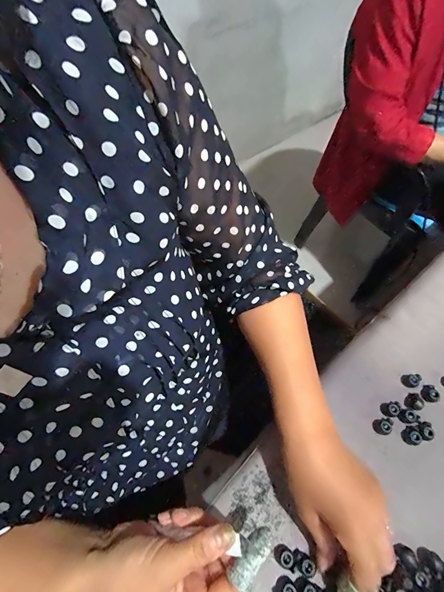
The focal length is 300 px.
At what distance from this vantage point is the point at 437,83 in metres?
0.61

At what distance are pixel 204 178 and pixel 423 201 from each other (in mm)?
759

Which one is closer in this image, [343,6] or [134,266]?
[134,266]

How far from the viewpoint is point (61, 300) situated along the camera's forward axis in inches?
6.53

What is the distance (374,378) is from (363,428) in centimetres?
6.2

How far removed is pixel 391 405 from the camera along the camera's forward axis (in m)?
0.36

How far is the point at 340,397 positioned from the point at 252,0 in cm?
133.6

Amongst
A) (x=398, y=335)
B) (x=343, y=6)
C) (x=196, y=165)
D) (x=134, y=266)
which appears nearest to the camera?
(x=134, y=266)

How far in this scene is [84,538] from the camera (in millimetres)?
249

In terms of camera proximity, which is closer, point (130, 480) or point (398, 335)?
point (130, 480)

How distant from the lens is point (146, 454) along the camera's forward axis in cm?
32.2

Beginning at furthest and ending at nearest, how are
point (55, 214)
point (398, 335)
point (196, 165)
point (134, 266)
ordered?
1. point (398, 335)
2. point (196, 165)
3. point (134, 266)
4. point (55, 214)

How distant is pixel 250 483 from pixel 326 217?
867mm

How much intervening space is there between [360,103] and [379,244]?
0.41m

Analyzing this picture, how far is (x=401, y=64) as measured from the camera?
547 mm

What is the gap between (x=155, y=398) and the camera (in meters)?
0.26

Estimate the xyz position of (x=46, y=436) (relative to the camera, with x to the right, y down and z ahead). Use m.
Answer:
(-0.118, 0.095, 0.205)

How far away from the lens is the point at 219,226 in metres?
0.28

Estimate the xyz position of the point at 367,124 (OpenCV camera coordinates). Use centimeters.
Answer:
(30.1, -35.6, 63.0)

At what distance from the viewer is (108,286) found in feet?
0.63

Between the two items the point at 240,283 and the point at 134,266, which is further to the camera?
the point at 240,283

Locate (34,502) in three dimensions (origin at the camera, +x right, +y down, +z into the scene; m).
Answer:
(-0.134, 0.147, 0.217)

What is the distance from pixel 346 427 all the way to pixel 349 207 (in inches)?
28.76
